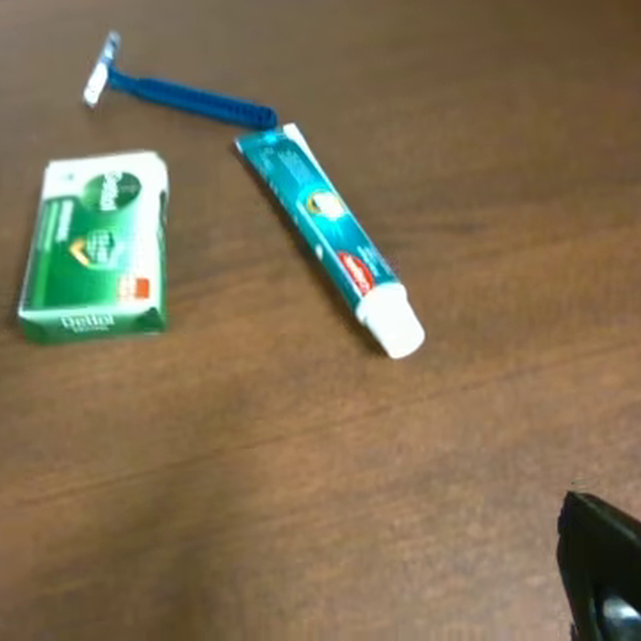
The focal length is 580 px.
Suppose I mirror this picture across its vertical axis. Would the green packet @ column 93, row 287 then appear on the right or left?
right

If the image were flipped so that up becomes down, which side of the toothpaste tube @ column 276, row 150 would the green packet @ column 93, row 287 be on, right or left?
left

